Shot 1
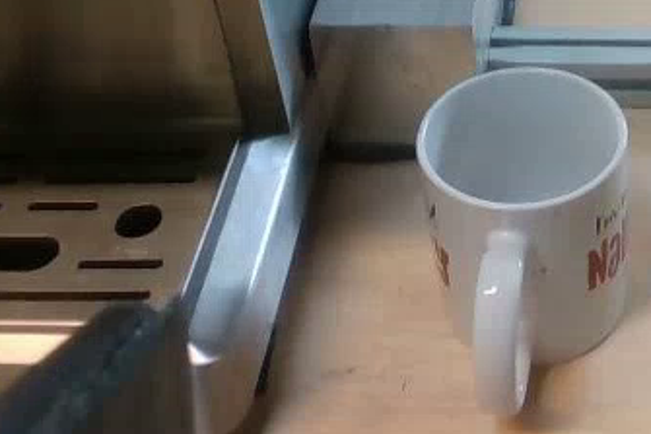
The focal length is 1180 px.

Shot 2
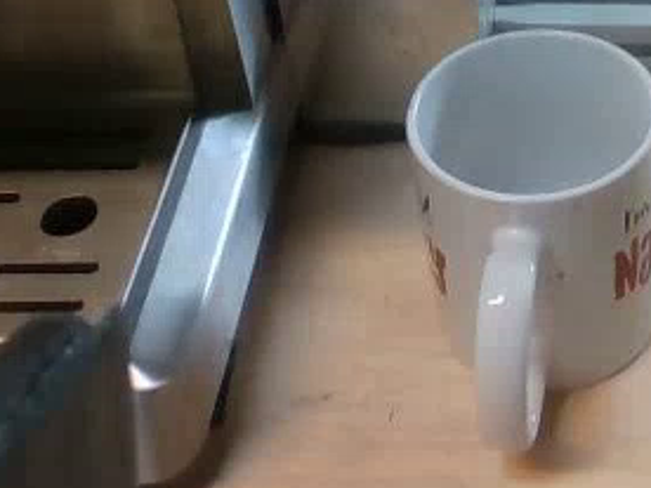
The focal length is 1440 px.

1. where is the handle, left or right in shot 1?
right
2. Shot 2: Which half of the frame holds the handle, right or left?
right
